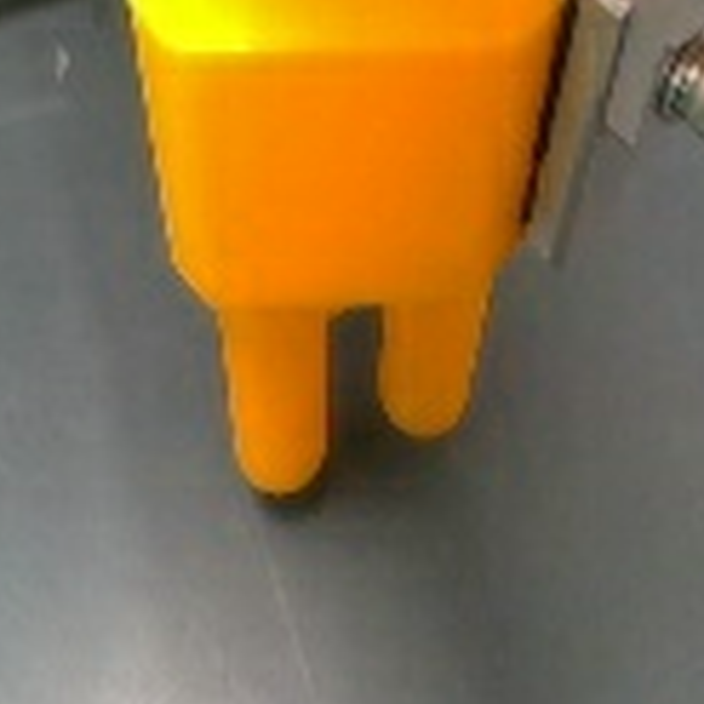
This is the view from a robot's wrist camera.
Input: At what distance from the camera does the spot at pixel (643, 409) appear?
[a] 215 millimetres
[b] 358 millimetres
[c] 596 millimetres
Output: a
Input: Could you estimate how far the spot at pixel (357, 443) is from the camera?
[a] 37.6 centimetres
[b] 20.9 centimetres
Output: b
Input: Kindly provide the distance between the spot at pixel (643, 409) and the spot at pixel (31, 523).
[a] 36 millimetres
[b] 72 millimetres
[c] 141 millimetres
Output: c
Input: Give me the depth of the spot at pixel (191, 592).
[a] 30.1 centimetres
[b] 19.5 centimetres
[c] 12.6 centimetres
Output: b
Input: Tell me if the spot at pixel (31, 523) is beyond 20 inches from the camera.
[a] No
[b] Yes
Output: a
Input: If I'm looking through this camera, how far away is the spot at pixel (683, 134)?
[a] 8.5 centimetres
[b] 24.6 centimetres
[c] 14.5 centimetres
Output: b
